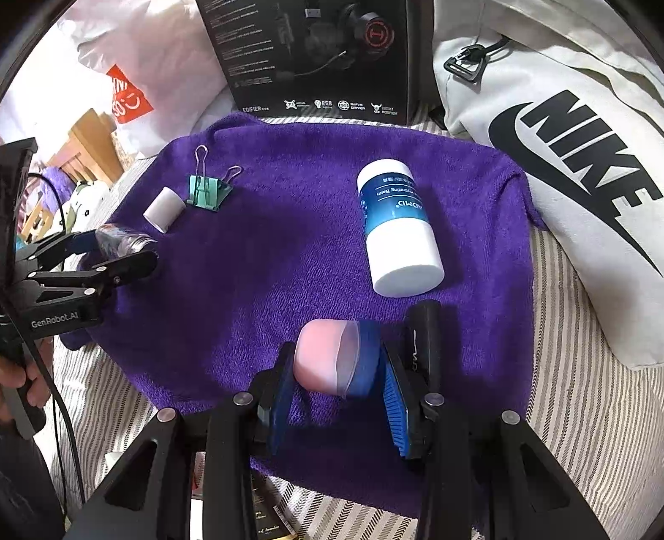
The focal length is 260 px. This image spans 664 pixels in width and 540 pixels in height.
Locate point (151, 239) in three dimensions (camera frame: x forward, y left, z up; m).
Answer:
(0.160, 0.136, 0.025)

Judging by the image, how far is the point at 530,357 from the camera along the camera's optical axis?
0.081 meters

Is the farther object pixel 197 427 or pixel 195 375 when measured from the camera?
pixel 195 375

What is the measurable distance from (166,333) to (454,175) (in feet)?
0.741

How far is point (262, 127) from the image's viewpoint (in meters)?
0.195

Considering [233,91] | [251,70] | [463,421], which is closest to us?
[463,421]

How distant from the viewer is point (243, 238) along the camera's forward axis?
17.6 cm

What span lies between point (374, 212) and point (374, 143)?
0.246 ft

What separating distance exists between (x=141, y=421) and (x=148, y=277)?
11.5 centimetres

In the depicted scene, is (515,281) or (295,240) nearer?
(515,281)

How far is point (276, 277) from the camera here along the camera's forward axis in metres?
0.156

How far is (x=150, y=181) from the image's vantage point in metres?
0.216

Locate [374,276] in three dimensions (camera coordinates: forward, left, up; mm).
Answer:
(122, -20, -3)

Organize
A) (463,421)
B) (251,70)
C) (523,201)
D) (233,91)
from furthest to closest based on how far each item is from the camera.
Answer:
(233,91) > (251,70) > (523,201) > (463,421)

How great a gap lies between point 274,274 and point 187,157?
0.180 metres

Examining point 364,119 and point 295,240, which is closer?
point 295,240

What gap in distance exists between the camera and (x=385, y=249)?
0.385 ft

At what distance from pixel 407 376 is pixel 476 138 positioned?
0.591 ft

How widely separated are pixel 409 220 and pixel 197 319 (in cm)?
14.1

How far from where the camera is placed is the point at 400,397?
7.5 centimetres

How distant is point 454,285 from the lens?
0.443 feet

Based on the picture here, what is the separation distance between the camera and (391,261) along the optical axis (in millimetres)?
113

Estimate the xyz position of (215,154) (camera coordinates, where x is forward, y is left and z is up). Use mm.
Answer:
(218, 114, 114)
